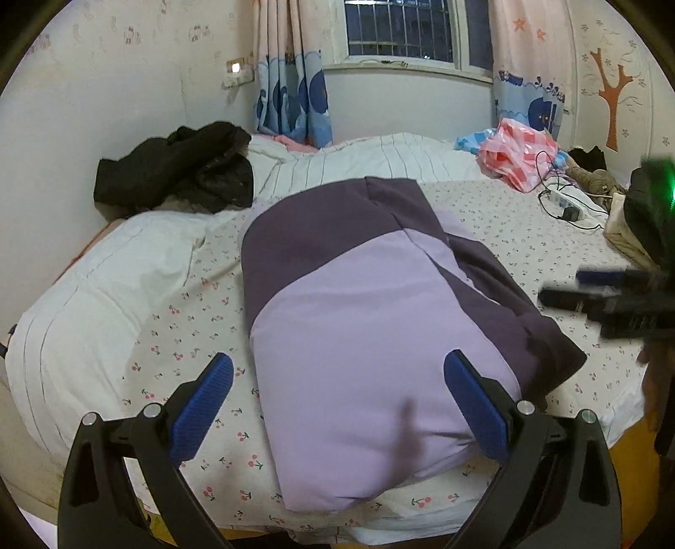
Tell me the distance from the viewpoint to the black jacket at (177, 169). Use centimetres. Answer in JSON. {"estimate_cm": 57.1}
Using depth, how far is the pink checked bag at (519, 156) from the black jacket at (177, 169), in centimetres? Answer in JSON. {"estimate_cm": 118.1}
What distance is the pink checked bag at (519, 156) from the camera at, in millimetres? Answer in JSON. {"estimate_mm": 739}
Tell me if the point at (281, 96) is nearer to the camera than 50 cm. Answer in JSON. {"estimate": false}
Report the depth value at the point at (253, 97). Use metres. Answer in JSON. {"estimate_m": 0.958}
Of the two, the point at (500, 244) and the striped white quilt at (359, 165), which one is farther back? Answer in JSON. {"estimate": "striped white quilt at (359, 165)"}
